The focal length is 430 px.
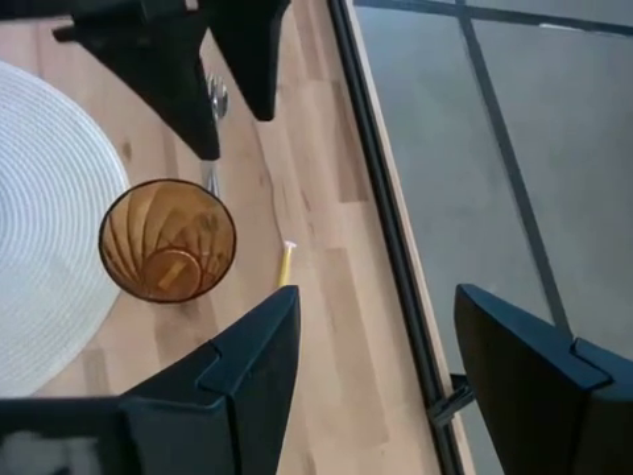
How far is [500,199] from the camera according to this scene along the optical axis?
5.611 ft

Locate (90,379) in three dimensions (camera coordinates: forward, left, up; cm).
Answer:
(40.7, 20.6, -13.0)

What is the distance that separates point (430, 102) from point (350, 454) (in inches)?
61.71

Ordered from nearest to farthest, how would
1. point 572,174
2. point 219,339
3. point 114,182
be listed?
point 219,339 < point 114,182 < point 572,174

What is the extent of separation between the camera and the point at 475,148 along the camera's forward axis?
174.7 cm

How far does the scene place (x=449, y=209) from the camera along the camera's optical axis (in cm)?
161.8

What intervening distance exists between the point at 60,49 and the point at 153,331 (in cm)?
32.1

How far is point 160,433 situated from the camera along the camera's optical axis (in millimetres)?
41

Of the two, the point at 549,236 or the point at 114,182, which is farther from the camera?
the point at 549,236

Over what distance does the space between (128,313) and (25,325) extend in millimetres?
84

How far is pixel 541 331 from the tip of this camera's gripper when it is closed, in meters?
0.040

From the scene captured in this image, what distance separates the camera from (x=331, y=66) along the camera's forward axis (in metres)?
0.579

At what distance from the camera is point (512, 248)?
5.449 feet

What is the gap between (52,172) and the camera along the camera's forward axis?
0.443 meters

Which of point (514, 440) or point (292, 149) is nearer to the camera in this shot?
point (514, 440)

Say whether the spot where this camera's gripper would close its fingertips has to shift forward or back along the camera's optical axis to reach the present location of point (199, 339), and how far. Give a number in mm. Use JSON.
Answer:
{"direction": "forward", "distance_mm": 334}

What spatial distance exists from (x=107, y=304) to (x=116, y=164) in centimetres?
14.5

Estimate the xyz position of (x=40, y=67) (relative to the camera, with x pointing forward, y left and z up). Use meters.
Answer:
(0.467, 0.288, 0.178)

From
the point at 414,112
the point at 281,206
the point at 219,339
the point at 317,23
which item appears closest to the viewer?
the point at 219,339

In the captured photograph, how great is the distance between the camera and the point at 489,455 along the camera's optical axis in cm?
139.9

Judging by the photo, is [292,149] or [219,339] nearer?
[219,339]

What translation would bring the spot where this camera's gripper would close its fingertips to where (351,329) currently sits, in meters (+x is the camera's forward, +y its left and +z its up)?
(0.384, -0.023, -0.087)

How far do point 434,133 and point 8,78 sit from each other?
149.6 cm

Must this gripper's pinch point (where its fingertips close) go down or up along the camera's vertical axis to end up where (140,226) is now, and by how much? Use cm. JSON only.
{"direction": "up", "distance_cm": 2.7}

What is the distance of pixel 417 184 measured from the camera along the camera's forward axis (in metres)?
1.605

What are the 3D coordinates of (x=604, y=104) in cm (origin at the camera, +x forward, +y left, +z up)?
(207.6, -147.4, 67.8)

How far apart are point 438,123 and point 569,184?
693 millimetres
